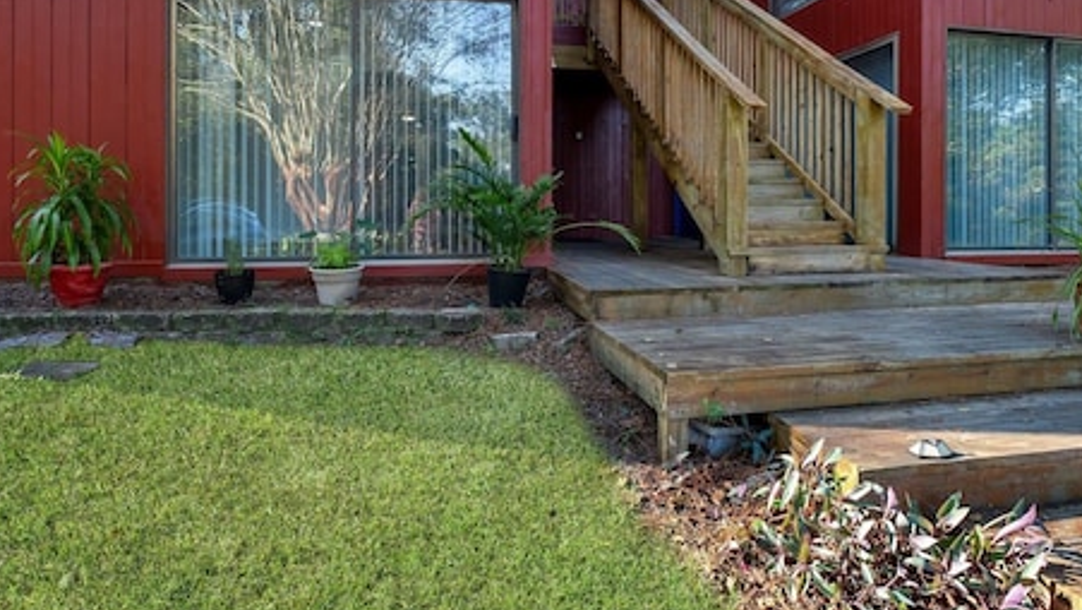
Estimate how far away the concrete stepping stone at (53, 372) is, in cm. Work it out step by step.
Opposite edges: (18, 370), (94, 371)
Real span ≈ 32.3 cm
Span in the image = √((94 - 18)² + (371 - 370)²) = 76 px
Focal length ≈ 770 px
Depth = focal length × real span / span in the image = 770 × 32.3 / 76 = 327.2 cm
